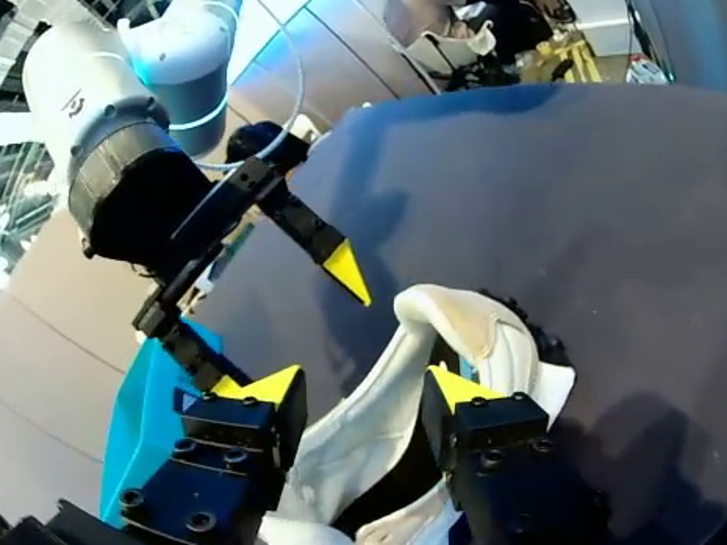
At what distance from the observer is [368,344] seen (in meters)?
0.335

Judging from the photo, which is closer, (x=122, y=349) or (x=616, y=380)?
(x=616, y=380)

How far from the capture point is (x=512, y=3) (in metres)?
1.491

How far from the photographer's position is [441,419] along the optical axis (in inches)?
3.52

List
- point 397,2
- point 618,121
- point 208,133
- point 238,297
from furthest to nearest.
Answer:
point 397,2 → point 238,297 → point 208,133 → point 618,121

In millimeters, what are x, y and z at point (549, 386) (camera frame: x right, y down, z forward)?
(109, 70, 166)

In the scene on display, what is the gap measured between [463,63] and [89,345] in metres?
3.053

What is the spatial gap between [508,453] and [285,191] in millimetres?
175

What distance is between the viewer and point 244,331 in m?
0.571

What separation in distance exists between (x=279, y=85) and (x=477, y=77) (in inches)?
52.97

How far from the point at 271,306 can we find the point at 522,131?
461 millimetres

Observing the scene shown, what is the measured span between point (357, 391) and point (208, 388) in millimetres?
88

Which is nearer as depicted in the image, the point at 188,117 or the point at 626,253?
the point at 626,253

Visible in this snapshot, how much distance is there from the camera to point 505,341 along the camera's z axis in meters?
0.136

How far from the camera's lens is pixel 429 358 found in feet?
0.614

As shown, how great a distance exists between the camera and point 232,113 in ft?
5.665

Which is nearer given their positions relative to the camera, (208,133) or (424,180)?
(208,133)

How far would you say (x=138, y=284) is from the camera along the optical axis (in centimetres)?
216.7

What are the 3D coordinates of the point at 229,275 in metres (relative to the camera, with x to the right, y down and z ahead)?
(-0.364, 0.013, 0.847)

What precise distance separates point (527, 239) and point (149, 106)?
1.032 ft

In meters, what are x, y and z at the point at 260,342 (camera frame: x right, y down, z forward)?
(-0.165, 0.115, 0.506)

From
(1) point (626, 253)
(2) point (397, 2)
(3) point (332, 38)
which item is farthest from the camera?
(3) point (332, 38)

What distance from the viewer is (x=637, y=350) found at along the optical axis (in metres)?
0.150
